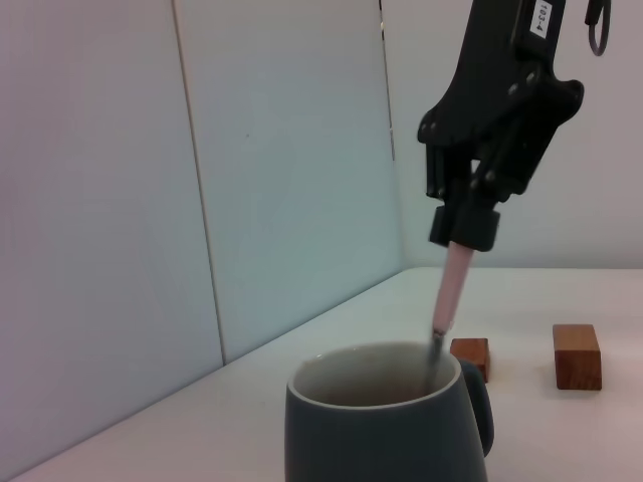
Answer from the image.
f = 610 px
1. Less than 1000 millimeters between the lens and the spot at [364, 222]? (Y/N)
Y
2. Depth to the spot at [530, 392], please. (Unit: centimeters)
Looks like 41.4 centimeters.
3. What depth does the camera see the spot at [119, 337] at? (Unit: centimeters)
45.8 centimeters.
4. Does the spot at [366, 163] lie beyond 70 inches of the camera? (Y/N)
N
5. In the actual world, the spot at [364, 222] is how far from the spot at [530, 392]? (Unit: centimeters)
Roughly 35.1 centimeters in a straight line.
